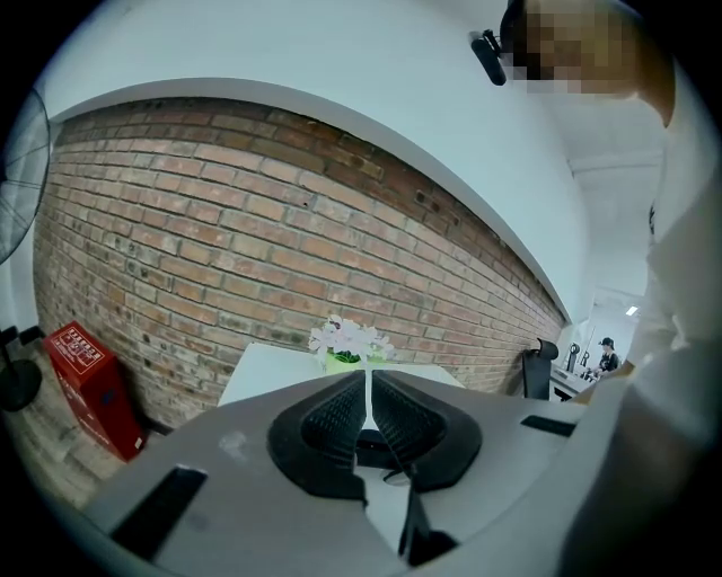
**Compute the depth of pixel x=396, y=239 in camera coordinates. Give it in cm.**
55.2

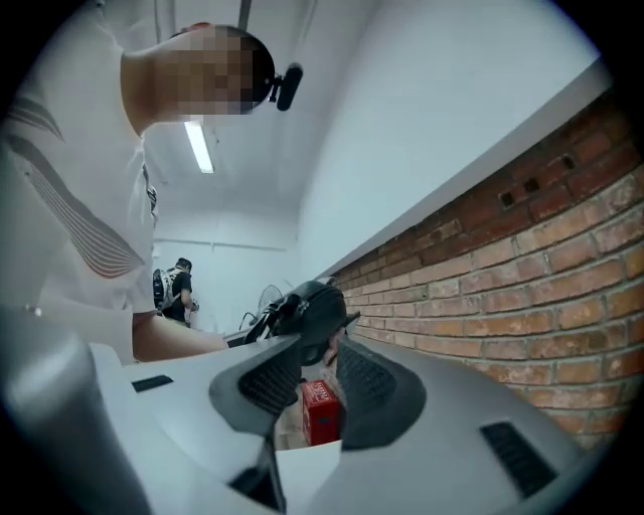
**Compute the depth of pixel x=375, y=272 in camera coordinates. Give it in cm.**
75.0

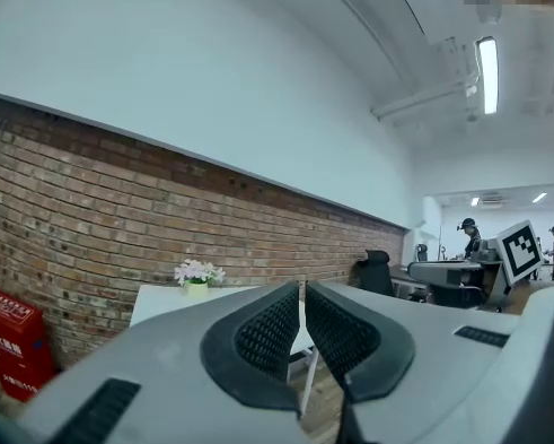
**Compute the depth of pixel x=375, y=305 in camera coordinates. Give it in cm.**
7.2

